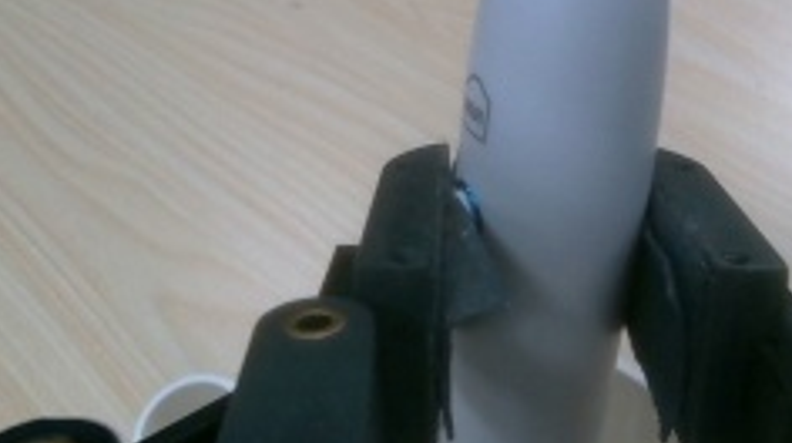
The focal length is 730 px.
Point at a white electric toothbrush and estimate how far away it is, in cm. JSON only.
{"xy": [572, 28], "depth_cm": 8.2}
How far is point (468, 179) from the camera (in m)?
0.09
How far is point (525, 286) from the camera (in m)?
0.09
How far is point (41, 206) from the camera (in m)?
0.31
